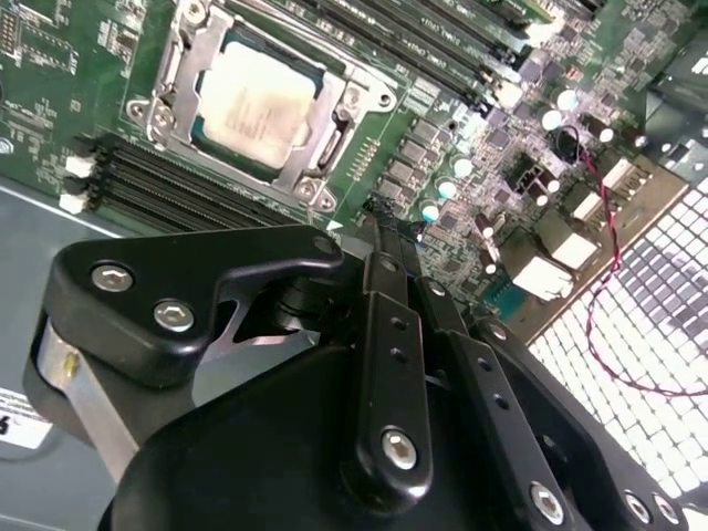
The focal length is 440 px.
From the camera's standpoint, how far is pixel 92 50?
0.181 metres

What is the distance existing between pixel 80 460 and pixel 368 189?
6.12 inches

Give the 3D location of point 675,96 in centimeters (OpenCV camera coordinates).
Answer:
(13.0, -6.7, 17.5)

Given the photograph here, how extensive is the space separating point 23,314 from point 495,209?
20.8 cm

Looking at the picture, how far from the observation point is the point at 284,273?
10.0 centimetres

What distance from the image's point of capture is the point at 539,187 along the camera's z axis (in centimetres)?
20.1

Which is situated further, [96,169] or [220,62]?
[96,169]

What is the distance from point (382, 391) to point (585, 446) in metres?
0.048

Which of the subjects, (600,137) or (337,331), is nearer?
(337,331)

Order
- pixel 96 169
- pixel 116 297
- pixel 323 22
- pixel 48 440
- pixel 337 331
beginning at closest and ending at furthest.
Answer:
pixel 116 297 < pixel 337 331 < pixel 48 440 < pixel 323 22 < pixel 96 169

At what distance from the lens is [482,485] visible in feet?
0.228

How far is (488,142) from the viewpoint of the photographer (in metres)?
0.198

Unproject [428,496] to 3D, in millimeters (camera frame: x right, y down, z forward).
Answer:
(11, 35, 65)

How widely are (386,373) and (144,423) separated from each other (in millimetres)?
39

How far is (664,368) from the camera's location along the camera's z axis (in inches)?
5.89

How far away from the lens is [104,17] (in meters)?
0.174

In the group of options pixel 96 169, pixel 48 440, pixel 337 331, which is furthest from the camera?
pixel 96 169

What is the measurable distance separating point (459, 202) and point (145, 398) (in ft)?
0.579

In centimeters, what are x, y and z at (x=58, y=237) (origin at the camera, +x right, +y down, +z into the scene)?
(-13.8, -1.2, 20.4)

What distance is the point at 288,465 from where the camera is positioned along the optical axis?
0.201 feet

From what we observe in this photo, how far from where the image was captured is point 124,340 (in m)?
0.067

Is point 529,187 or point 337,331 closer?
point 337,331

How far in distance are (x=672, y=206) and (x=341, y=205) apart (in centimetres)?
14.0
